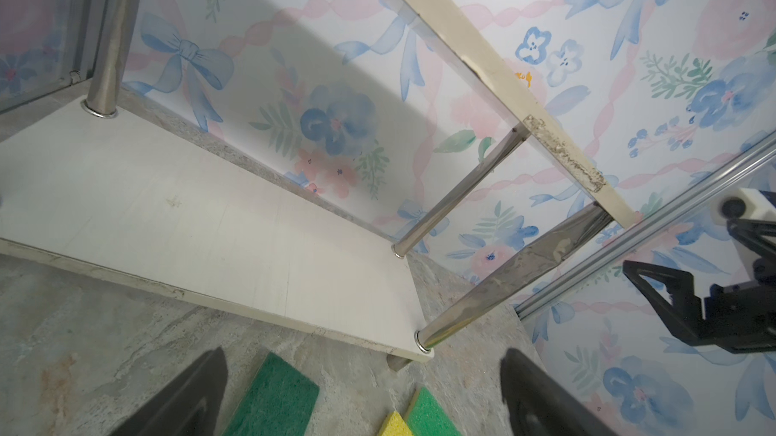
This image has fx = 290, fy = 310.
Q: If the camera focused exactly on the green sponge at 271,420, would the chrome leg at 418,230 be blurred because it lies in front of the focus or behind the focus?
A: behind the focus
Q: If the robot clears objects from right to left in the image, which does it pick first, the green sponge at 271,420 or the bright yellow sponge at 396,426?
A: the bright yellow sponge
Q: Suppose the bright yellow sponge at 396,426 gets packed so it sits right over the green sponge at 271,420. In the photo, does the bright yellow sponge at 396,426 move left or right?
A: left
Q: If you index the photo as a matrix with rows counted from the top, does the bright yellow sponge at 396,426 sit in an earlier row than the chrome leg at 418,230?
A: no
